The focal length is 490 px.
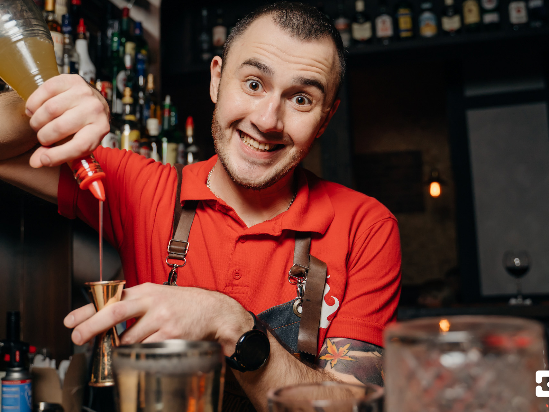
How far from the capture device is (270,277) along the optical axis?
123 cm

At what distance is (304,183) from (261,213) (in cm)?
16

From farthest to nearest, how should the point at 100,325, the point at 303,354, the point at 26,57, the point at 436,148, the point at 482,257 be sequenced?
the point at 436,148 > the point at 482,257 > the point at 303,354 > the point at 26,57 > the point at 100,325

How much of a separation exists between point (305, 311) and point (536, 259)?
3.29 m

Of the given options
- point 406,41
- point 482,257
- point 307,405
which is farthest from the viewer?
point 482,257

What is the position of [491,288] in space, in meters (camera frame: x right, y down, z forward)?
(1.71, 0.65, 3.89)

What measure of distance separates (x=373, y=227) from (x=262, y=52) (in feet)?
1.76

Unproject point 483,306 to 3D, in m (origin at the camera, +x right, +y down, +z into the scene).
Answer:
(1.30, 0.62, 3.06)

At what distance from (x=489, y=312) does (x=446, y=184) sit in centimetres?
373

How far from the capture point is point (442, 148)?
261 inches

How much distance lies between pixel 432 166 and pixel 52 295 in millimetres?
5809

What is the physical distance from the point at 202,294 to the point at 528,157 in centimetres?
386

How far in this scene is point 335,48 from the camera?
1310 mm

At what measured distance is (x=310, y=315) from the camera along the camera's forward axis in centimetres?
116

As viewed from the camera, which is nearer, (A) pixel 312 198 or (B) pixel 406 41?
(A) pixel 312 198

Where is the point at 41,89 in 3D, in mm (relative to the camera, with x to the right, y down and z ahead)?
(-327, -163, 685)

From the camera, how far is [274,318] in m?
1.19

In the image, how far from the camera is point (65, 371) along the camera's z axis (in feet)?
5.34

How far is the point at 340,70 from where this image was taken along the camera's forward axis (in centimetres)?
136

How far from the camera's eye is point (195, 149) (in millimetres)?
2649

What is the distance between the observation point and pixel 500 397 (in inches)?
12.1

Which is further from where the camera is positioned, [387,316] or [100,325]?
[387,316]

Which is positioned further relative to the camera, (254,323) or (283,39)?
(283,39)
